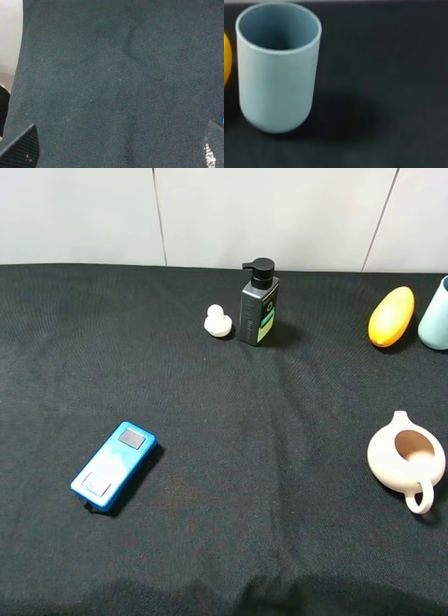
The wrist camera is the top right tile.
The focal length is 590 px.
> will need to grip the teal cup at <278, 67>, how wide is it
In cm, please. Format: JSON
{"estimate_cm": 6.6}
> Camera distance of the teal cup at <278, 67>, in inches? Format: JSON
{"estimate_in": 18.8}
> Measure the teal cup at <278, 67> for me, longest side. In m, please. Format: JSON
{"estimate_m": 0.116}
